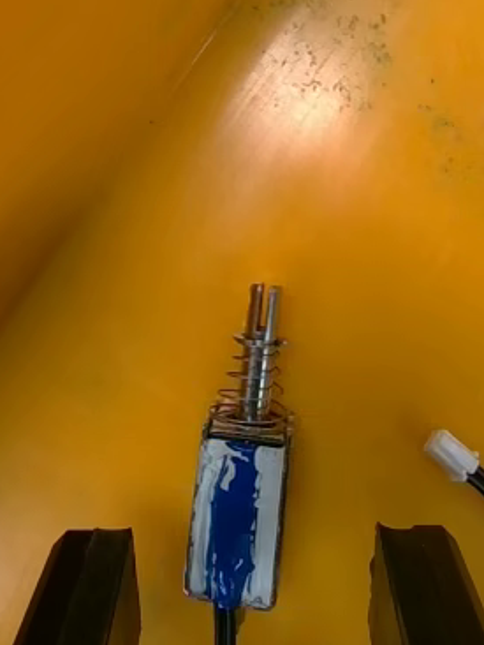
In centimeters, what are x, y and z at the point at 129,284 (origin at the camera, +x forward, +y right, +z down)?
(12.9, -2.1, -0.7)

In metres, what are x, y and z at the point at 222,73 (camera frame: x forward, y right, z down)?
(0.121, -0.004, -0.045)

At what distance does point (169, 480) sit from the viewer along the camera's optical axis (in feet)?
0.441

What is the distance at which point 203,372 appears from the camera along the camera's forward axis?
13.0 cm

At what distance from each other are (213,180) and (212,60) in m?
0.022

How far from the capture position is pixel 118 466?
0.135 m

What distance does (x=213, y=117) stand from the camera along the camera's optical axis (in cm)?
12.3

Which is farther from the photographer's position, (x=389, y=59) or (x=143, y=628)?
(x=143, y=628)

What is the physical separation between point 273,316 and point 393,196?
3.1cm

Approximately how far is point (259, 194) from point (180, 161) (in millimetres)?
16

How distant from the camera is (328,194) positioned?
12.3 centimetres

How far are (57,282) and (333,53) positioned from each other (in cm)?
6.6

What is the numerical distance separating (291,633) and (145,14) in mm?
112

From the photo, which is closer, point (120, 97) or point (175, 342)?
point (120, 97)

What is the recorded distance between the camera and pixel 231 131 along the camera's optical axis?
0.403 feet

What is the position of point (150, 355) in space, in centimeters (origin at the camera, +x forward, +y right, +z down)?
(13.1, -1.7, 0.6)

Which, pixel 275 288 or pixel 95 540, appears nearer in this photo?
pixel 95 540

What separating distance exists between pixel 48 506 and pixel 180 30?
91 mm

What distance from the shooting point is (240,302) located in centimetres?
12.8

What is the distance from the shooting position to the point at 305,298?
0.127 metres

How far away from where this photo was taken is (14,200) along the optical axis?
10.0 centimetres
